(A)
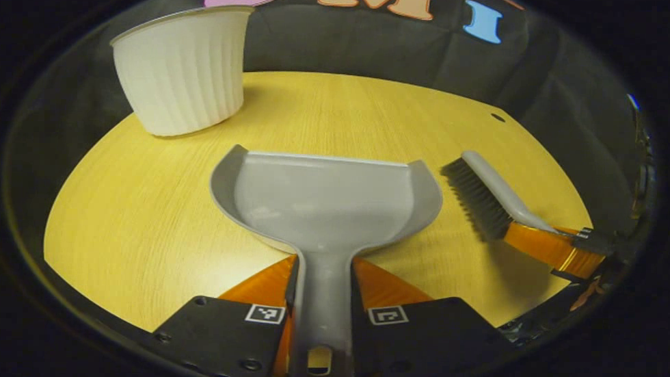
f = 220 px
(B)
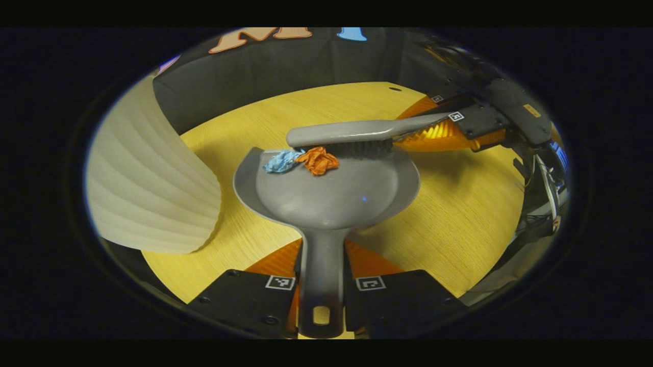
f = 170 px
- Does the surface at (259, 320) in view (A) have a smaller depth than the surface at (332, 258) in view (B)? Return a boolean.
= true
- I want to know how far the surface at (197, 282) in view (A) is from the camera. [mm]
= 139
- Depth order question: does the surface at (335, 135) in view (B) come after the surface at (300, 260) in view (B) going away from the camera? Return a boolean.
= true
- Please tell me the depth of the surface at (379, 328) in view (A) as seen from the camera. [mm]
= 63
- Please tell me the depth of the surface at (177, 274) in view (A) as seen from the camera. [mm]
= 139
